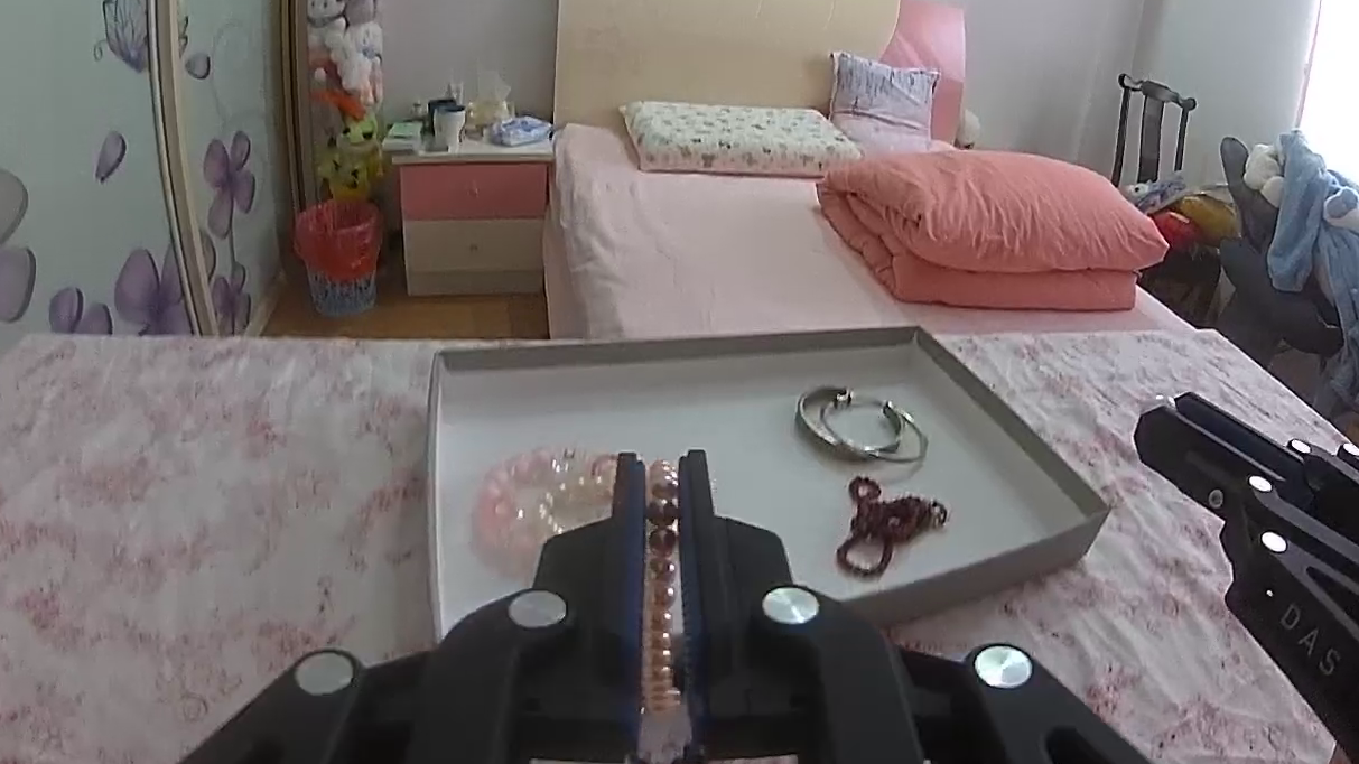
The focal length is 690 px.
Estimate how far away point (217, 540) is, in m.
0.27
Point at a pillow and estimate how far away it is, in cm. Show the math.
Pixel: (737, 137)
Edge pixels: (627, 135), (858, 146)
Size in the image = √((858 − 627)² + (146 − 135)²) = 231 px
True size ≈ 67.6 cm
Depth = focal length × true size / size in the image = 690 × 67.6 / 231 = 201.9 cm
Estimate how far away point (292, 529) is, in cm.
28.5
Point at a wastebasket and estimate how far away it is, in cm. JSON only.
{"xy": [340, 254], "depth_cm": 178.3}
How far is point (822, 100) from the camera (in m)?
2.27
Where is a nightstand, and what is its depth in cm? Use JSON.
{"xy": [474, 215], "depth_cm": 194.9}
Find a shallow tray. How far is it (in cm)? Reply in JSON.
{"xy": [1023, 551], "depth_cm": 27.0}
